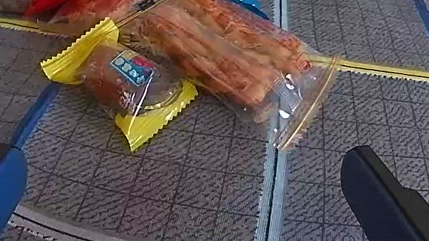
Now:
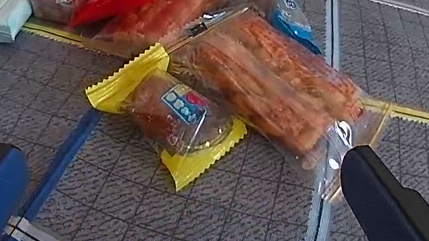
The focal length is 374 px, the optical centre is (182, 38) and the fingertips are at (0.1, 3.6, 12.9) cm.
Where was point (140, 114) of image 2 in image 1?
[92, 80]
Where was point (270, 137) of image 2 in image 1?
[220, 96]
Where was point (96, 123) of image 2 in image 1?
[54, 97]
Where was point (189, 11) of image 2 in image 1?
out of view
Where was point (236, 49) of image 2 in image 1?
[181, 17]
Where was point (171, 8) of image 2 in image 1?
out of view
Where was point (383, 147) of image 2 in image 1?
[336, 99]
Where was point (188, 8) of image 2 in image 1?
out of view
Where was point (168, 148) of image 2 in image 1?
[120, 111]
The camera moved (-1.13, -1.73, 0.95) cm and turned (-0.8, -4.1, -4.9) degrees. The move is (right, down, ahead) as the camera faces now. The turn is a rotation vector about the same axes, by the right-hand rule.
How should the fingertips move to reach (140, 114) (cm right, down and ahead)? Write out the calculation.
Same point in image 1: (92, 80)
Lens distortion: small
Without the rotation = (92, 80) rotated by (0.8, 4.1, 4.9) degrees = (117, 68)
Shift in y = 68 - 114 = -46 px
Pixels from centre = 68 - 38 = 30 px
Depth = (focal length * move down - pixels from centre * move ahead) / shift = (374 * (-1.73) - 30 * 0.95) / (-46) = (-647.02 - 28.5) / (-46) = -675.52 / (-46) = 14.7 cm
Right of the camera = (x - centre x) * depth / focal length = (140 - 182) * 14.7 / 374 = -1.7 cm
Down from the camera = (y - centre y) * depth / focal length = (114 - 38) * 14.7 / 374 = 3.0 cm
From the fingertips = (right, down, depth) - fingertips = (-1.7, 3.0, 14.7) - (0.1, 3.6, 12.9) = (-1.8, -0.6, 1.8) cm
Between the fingers? no
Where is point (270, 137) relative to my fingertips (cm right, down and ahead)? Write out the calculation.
Same point in image 1: (220, 96)
Lens distortion: too large to triangulate
Depth by eye ≈ 14.7 cm
Right of the camera ≈ 3.6 cm
Down from the camera ≈ 4.1 cm
From the fingertips = (right, down, depth) - fingertips = (3.6, 4.1, 14.7) - (0.1, 3.6, 12.9) = (3.5, 0.5, 1.8) cm
Between the fingers? no
